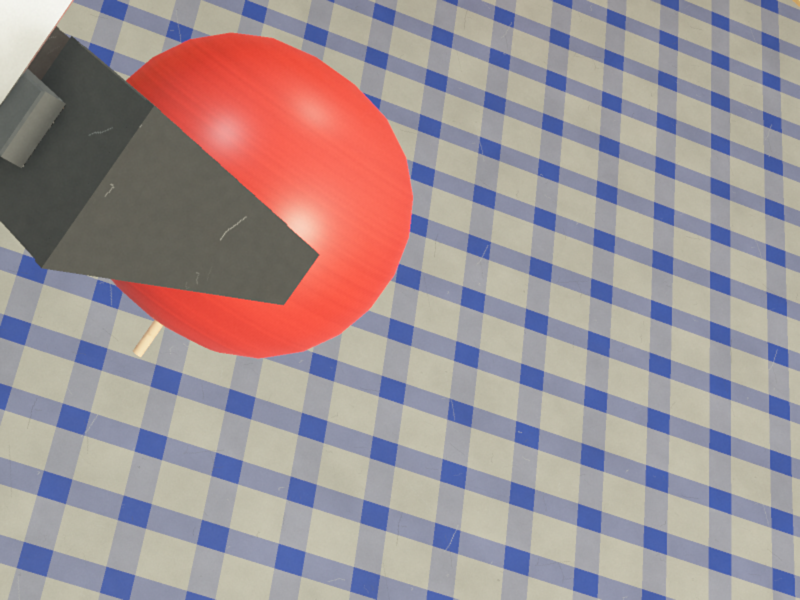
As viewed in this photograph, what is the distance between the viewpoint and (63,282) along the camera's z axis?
140.6cm

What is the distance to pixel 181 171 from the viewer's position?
13.55 inches

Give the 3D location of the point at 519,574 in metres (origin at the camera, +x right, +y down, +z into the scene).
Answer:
(0.092, 0.210, 1.416)

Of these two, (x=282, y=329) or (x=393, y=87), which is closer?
(x=282, y=329)

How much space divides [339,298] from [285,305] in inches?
0.53

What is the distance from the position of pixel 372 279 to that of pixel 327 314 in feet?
0.045

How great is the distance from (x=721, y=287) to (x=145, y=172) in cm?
139.2

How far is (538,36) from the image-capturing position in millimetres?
1786

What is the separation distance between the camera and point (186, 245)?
1.182 feet

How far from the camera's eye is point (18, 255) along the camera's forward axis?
4.606 ft

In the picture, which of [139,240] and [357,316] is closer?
[139,240]

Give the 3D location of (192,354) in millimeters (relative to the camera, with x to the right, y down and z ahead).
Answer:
(-159, 42, 1414)

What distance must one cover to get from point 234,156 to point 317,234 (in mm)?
25

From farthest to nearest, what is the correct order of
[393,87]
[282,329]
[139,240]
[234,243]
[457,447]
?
1. [393,87]
2. [457,447]
3. [282,329]
4. [234,243]
5. [139,240]

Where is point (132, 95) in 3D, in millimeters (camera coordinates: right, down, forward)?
(-48, -37, 331)

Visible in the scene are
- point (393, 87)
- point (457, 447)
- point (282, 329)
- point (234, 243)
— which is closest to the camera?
point (234, 243)

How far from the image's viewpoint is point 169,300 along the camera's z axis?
1.367 feet

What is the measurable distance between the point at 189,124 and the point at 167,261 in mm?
57

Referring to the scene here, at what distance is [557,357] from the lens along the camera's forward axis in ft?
5.112

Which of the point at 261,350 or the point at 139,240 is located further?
the point at 261,350

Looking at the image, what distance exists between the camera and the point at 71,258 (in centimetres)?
33.4

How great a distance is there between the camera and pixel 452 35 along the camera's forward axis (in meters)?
1.739

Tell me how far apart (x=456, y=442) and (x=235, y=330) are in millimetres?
1054
